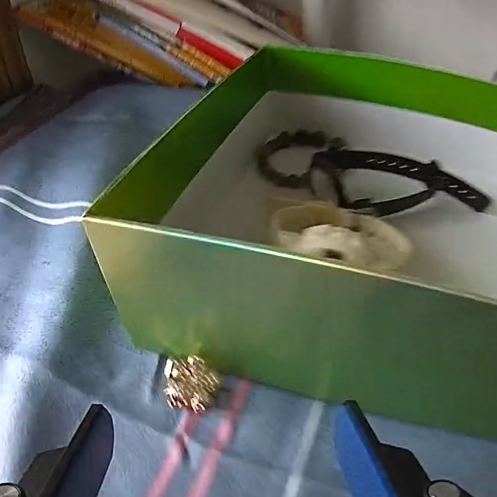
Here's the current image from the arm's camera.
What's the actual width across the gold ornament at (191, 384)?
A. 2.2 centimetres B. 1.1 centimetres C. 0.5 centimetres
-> A.
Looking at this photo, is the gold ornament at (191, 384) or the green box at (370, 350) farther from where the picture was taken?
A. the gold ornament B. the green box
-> A.
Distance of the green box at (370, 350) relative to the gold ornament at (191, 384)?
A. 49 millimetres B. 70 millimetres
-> B.
